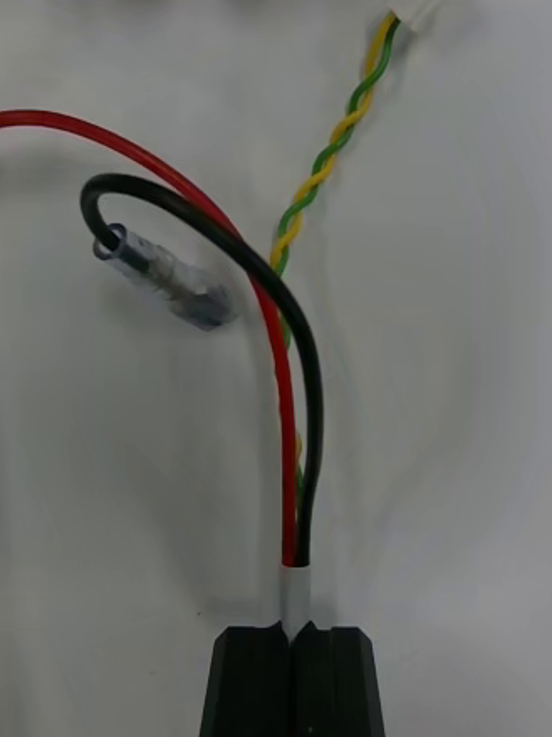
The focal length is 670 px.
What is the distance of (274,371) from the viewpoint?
0.102 m

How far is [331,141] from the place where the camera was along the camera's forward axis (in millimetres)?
91

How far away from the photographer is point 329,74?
3.47 inches

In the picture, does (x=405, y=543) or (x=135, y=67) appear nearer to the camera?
(x=135, y=67)

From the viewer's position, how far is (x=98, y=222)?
91mm

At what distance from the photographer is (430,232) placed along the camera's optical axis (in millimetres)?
95

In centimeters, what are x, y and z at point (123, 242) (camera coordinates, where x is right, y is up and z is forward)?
(-2.1, 1.7, 9.1)

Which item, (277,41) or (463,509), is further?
(463,509)

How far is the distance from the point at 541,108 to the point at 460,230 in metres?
0.020

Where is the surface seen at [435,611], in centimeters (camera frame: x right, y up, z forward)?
(2.7, -4.1, 11.5)

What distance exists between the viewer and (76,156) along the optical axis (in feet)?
0.303

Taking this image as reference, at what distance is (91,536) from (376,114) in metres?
0.080

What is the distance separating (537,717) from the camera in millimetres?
122

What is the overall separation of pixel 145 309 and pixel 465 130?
0.174ft

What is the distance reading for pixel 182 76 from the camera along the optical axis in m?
0.089

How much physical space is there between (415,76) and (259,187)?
0.026 m

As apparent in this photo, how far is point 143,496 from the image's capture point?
0.109m

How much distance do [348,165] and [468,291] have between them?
2.6 centimetres

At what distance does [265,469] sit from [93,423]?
2.8 cm

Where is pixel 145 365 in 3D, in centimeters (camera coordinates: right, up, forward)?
(-2.0, 0.1, 10.2)
